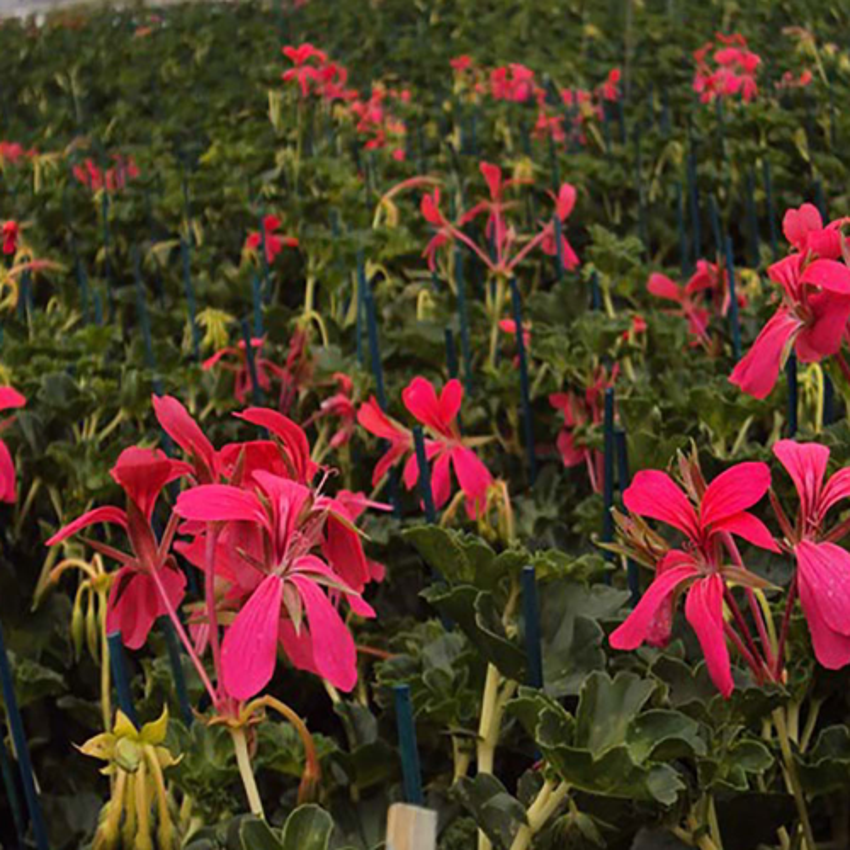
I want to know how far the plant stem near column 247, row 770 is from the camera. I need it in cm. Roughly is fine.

50cm

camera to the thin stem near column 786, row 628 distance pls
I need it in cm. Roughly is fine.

50cm

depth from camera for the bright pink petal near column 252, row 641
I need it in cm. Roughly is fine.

47cm

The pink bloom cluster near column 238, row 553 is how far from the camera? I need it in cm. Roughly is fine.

48cm

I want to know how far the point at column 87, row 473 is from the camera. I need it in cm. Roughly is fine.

72cm

